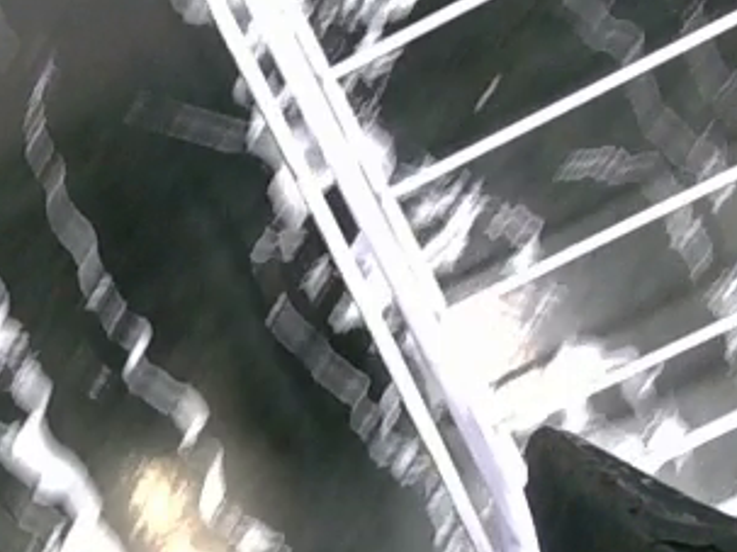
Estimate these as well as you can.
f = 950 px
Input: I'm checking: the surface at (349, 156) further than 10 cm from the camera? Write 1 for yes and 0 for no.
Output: 1
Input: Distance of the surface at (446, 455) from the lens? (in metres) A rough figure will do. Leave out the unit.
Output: 0.24
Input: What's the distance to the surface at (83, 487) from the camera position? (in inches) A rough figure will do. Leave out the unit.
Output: 9
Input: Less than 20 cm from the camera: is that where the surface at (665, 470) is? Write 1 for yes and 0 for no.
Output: 0
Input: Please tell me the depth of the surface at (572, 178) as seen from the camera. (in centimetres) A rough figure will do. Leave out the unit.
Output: 24
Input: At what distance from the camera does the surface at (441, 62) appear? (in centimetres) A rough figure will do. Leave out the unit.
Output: 24
